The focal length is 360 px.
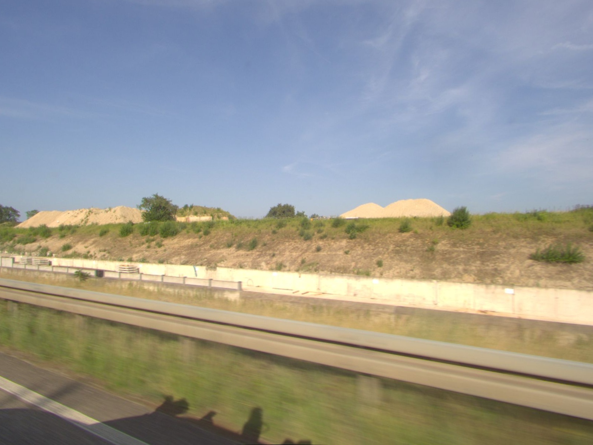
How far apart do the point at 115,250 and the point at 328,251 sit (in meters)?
40.7

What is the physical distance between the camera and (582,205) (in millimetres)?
41713

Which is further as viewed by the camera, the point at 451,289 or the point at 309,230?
the point at 309,230

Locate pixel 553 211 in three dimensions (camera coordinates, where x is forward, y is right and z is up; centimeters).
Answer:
(4320, 2947, 120)

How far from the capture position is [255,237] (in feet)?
182

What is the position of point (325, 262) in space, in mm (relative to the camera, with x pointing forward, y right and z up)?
(43719, 3451, -4633)

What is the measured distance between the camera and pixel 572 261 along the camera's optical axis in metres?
34.0

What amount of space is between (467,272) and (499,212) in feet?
42.2

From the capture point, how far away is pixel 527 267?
3461cm

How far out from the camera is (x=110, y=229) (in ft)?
254

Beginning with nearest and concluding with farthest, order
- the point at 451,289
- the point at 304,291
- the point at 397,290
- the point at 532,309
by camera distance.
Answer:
the point at 532,309
the point at 451,289
the point at 397,290
the point at 304,291

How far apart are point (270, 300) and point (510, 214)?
118 ft

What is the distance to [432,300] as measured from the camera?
2850 centimetres

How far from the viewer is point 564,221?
40.5 meters

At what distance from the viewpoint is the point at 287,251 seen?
48.8 meters

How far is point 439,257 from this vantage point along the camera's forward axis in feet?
130

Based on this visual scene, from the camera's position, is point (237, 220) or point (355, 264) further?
point (237, 220)

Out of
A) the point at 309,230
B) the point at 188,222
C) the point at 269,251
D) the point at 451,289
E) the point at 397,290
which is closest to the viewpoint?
the point at 451,289

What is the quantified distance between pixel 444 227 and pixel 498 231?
18.8 feet

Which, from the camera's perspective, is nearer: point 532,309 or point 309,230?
point 532,309

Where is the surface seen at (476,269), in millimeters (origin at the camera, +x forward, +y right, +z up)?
(36322, 17464, -4391)

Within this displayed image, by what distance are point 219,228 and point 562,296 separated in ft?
161

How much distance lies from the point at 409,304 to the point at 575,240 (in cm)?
2073
